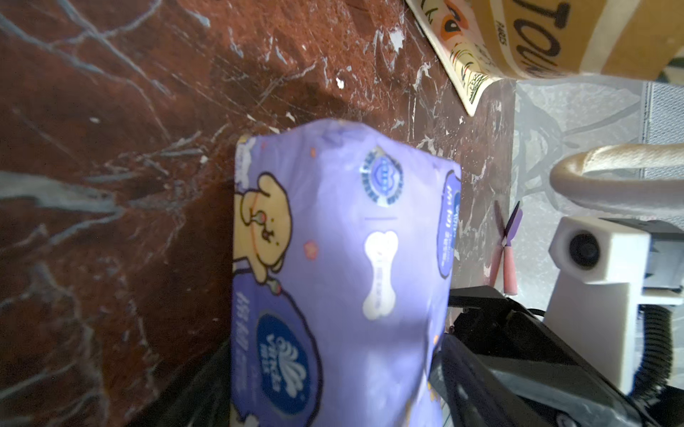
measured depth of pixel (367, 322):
6.8 centimetres.
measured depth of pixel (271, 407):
7.3 centimetres.
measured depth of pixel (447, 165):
9.5 centimetres.
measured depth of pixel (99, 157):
6.7 centimetres.
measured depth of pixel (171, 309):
8.2 centimetres.
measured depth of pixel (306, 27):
11.7 centimetres.
